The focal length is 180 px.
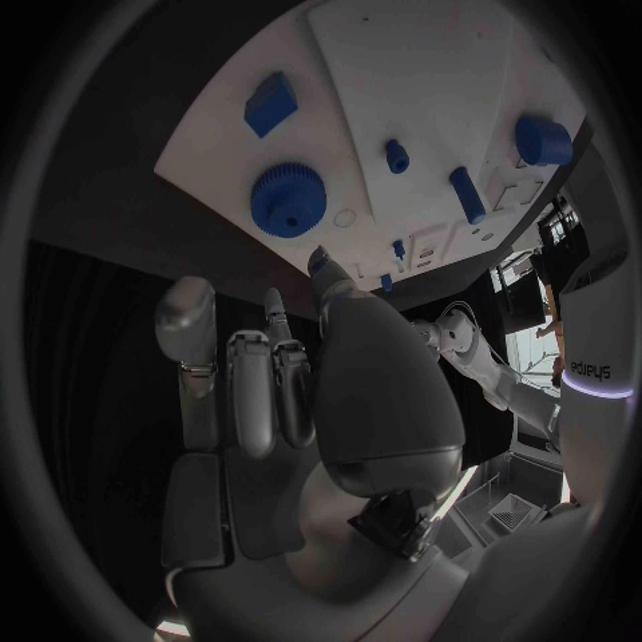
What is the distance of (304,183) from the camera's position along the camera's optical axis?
0.364 ft

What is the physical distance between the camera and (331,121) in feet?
0.271

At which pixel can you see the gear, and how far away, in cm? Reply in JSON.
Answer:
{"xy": [288, 197], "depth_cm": 11.4}

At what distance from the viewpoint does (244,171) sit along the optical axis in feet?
0.338

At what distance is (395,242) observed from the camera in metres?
0.223

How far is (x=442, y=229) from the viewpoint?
0.192 meters

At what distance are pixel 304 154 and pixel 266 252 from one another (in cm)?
11.9

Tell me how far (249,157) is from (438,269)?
1.341 ft

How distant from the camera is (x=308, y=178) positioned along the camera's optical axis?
108 millimetres

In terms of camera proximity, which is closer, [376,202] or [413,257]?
[376,202]

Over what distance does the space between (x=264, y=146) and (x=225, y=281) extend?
7.42 inches

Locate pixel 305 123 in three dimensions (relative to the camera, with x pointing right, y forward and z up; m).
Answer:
(-0.006, 0.082, 0.093)

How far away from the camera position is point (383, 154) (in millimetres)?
94

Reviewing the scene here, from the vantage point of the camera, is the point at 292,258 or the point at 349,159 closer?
the point at 349,159

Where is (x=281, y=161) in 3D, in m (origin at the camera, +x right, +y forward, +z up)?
(-0.023, 0.103, 0.086)

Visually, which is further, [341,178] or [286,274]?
[286,274]

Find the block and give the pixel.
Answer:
[269,103]

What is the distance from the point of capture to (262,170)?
0.348 feet

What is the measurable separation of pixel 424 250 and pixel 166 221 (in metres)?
0.323
